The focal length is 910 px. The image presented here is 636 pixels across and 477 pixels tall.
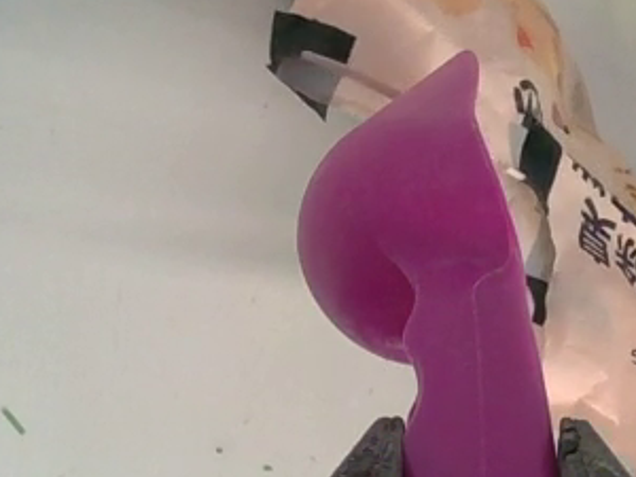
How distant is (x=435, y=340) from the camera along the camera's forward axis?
0.487ft

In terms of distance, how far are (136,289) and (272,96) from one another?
0.112m

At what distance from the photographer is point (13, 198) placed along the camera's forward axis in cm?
35.6

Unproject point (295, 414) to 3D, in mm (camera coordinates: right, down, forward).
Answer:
(-9, 82, 427)

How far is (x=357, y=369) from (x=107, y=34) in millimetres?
187

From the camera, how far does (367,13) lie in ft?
1.100

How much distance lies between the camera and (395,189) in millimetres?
177

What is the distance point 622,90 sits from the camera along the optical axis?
0.631 m

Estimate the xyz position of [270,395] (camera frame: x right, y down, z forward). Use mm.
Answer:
(-20, 71, 420)

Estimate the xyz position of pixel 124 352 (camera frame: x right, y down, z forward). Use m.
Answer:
(-0.074, 0.046, 0.377)

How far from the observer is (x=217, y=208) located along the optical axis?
0.410 meters

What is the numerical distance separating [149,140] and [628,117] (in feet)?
1.245

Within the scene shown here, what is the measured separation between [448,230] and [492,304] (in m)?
0.022

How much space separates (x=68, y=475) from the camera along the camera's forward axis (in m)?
0.358

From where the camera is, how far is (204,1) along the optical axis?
0.415 metres

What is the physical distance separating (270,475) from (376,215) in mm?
264

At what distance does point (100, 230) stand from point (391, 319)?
0.725 ft

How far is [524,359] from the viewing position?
0.465ft
